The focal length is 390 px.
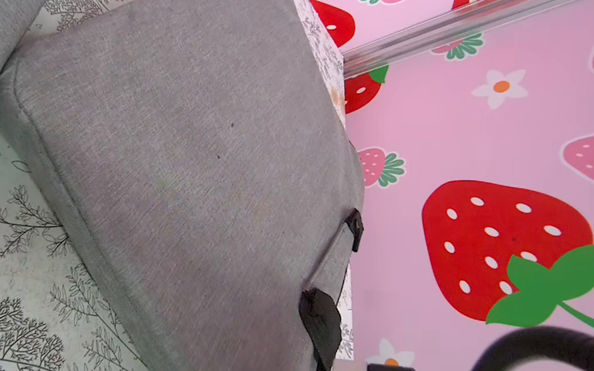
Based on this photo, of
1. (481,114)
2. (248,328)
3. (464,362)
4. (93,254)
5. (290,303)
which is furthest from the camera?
(481,114)

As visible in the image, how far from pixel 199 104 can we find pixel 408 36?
0.569 metres

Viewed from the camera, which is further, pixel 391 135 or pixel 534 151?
pixel 391 135

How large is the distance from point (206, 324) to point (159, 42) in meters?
0.166

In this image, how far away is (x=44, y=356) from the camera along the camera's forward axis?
0.170 meters

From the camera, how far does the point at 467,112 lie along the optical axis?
671 mm

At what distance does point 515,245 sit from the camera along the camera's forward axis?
0.578 metres

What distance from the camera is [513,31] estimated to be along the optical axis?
692mm

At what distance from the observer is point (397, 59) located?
0.763 metres

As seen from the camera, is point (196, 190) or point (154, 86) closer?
point (154, 86)

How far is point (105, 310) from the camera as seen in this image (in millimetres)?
205

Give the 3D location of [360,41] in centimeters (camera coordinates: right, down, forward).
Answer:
(10.4, -24.7, 76.5)

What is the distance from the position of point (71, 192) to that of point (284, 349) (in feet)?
0.665

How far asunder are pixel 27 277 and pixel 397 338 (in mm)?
515

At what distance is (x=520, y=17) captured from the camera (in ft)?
2.279

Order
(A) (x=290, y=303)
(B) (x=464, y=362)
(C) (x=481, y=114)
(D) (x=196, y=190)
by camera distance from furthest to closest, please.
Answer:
(C) (x=481, y=114)
(B) (x=464, y=362)
(A) (x=290, y=303)
(D) (x=196, y=190)

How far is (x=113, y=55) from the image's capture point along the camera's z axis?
194 mm

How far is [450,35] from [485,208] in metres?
0.280

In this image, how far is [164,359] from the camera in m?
0.206

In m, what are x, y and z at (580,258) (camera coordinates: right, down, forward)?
(0.300, 0.074, 0.549)

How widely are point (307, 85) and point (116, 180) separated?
29.7 cm

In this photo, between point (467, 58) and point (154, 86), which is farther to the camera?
point (467, 58)

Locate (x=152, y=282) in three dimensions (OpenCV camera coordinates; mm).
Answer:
(-77, 49, 197)
